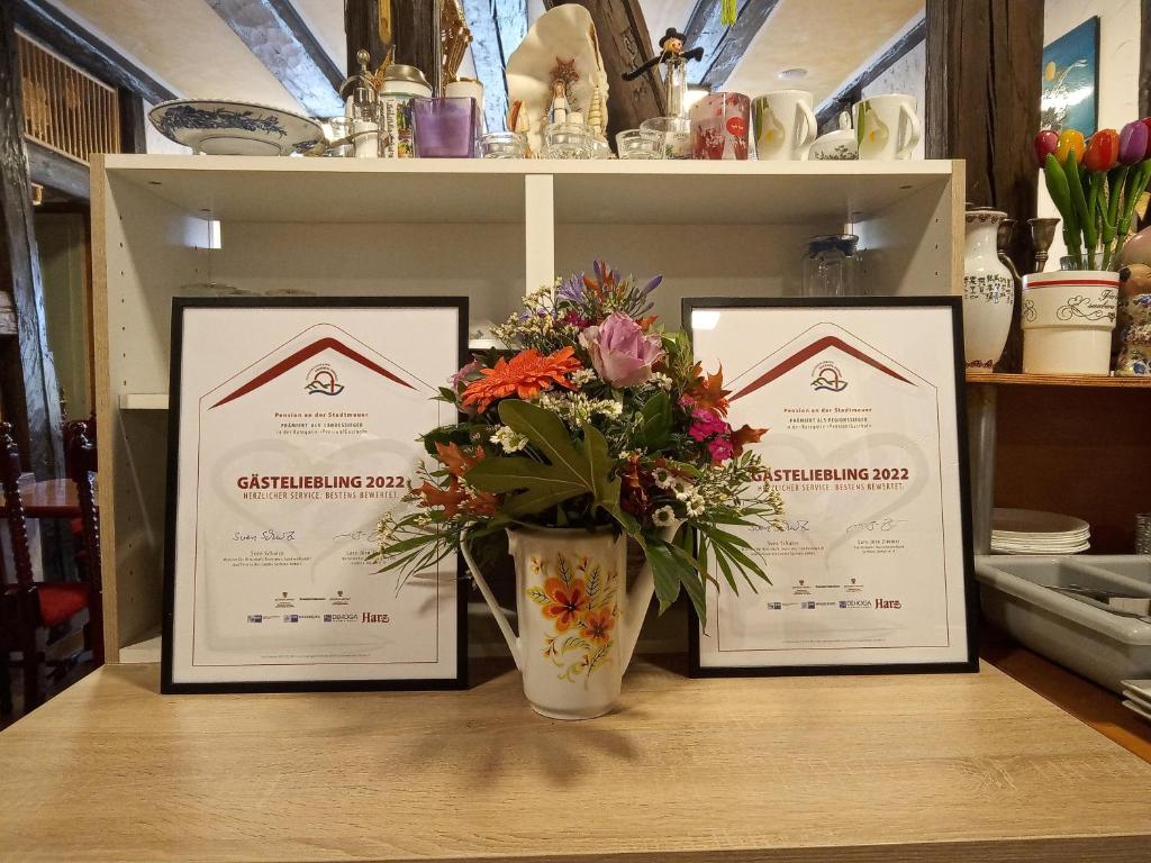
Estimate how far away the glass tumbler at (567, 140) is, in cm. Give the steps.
Edge pixels: (542, 140), (595, 140)
Real span ≈ 7.3 cm
Span in pixels = 595 - 542 = 53 px
Focal length ≈ 730 px
Depth = focal length * real span / span in pixels = 730 * 7.3 / 53 = 100.5 cm
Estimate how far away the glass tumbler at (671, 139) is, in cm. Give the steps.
Edge pixels: (639, 126), (690, 126)
Real span ≈ 7.3 cm
Span in pixels = 690 - 639 = 51 px
Depth = focal length * real span / span in pixels = 730 * 7.3 / 51 = 104.5 cm
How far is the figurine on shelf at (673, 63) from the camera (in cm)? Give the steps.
Edge pixels: (670, 28), (627, 81)
Real span ≈ 10.8 cm
Span in pixels = sqrt((670 - 627)^2 + (81 - 28)^2) = 68 px
Depth = focal length * real span / span in pixels = 730 * 10.8 / 68 = 115.9 cm
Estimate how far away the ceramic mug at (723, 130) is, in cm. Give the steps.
Edge pixels: (720, 92), (720, 160)
Real span ≈ 9.3 cm
Span in pixels = 160 - 92 = 68 px
Depth = focal length * real span / span in pixels = 730 * 9.3 / 68 = 99.8 cm
